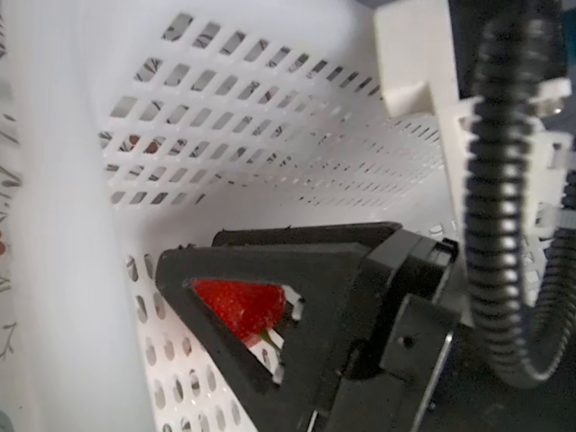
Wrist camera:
### From where the camera sits, does the spot at pixel (161, 364) lie nearer than the spot at pixel (281, 423)? Reply YES or NO.
NO

### Please determine whether the spot at pixel (209, 7) is closer to the camera than the spot at pixel (335, 88). Reply YES or NO.
YES

### Estimate the extra distance from the camera to the spot at pixel (224, 267) compared with the spot at pixel (96, 15). Answer in cm.
6

